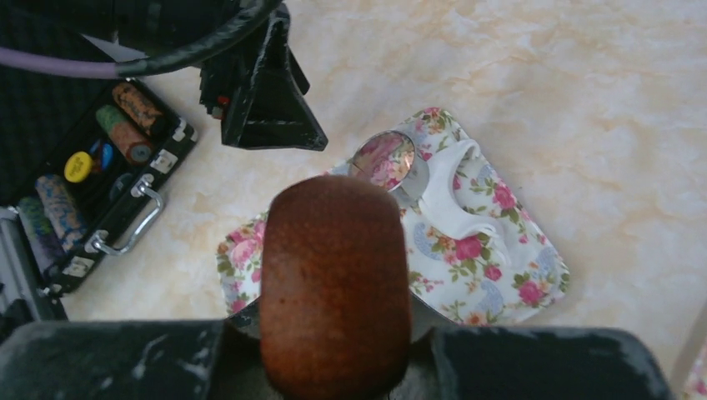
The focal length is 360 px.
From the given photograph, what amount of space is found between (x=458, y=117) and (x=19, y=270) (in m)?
0.702

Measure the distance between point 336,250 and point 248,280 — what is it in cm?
36.3

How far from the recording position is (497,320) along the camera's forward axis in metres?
0.283

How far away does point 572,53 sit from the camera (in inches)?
13.51

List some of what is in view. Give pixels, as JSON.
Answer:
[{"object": "small clear glass bowl", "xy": [386, 159]}, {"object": "brown wooden handle", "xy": [333, 276]}]

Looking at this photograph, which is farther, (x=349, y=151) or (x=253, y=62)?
(x=349, y=151)

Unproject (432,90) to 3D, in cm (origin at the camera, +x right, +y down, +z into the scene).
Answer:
(8.5, -12.2, 39.0)

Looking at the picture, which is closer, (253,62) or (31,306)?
(253,62)

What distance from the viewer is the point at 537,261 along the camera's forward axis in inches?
11.31

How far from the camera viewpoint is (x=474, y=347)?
0.033 metres

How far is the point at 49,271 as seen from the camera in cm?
47.2

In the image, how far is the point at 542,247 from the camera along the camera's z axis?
28.3cm

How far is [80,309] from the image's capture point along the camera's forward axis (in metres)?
0.486

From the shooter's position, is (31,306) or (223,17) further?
(31,306)

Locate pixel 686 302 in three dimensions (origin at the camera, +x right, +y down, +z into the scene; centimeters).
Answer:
(23.0, 6.9, 24.6)

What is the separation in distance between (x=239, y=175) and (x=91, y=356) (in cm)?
44.5

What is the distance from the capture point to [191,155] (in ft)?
1.672

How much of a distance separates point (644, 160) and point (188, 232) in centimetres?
48.2
